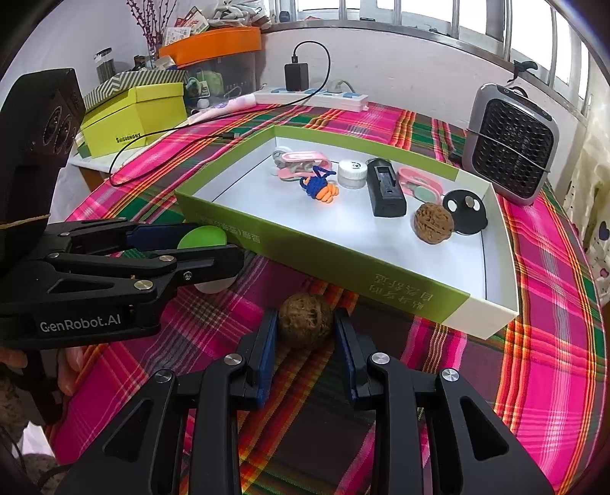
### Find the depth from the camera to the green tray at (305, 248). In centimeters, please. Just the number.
12.7

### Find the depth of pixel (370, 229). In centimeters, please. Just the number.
17.1

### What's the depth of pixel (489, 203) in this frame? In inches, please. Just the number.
6.2

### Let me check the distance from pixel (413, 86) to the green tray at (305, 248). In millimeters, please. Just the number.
556

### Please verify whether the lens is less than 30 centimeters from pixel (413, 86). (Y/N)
N

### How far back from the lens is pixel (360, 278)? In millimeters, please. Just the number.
124

